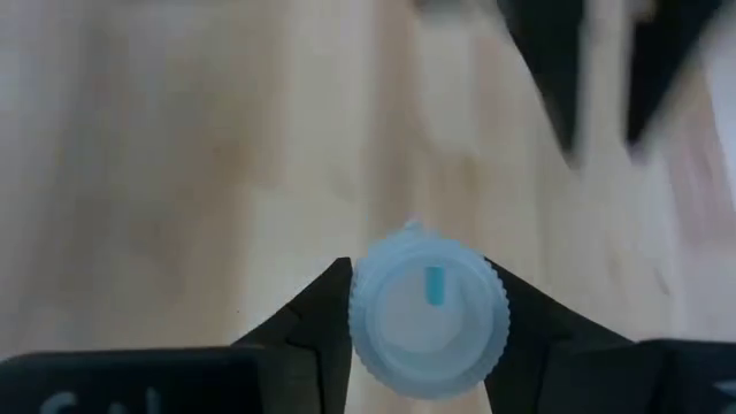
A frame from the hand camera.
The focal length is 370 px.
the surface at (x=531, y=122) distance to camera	11 in
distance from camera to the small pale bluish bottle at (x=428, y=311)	3 in
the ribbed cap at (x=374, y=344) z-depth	3 in
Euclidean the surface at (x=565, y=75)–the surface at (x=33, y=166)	15 in
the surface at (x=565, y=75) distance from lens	6 in
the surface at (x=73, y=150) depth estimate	12 in
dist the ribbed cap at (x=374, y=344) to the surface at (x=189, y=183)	10 in
